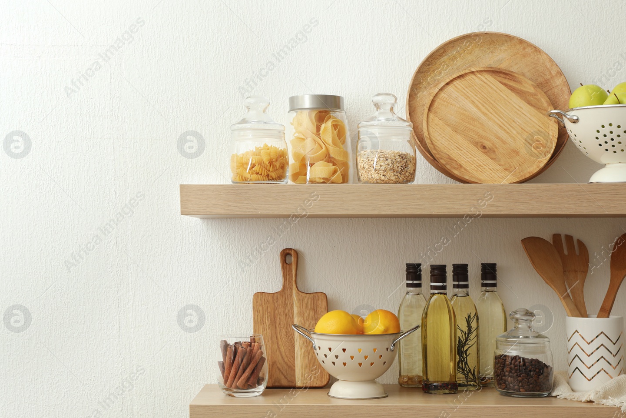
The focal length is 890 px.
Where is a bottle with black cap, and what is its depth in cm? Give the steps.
Location: (439, 337)
Endpoints: (438, 264), (440, 392)
Span in the image = √((440 - 438)² + (392 - 264)²) = 128 px
Physical span ≈ 31.8 cm
Depth = focal length × physical span / span in the image = 890 × 31.8 / 128 = 221.1 cm
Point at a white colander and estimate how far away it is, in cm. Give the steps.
Location: (354, 360)
Endpoints: (293, 328), (389, 366)
Span in the image = √((389 - 293)² + (366 - 328)²) = 103 px
Physical span ≈ 24.5 cm
Depth = focal length × physical span / span in the image = 890 × 24.5 / 103 = 211.7 cm
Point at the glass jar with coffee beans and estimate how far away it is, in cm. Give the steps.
Location: (523, 359)
Endpoints: (520, 309), (526, 396)
Span in the image = √((526 - 520)² + (396 - 309)²) = 87 px
Physical span ≈ 20.9 cm
Depth = focal length × physical span / span in the image = 890 × 20.9 / 87 = 213.8 cm
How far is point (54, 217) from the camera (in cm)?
234.3
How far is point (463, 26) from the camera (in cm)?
231.8
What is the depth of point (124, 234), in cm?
234.0
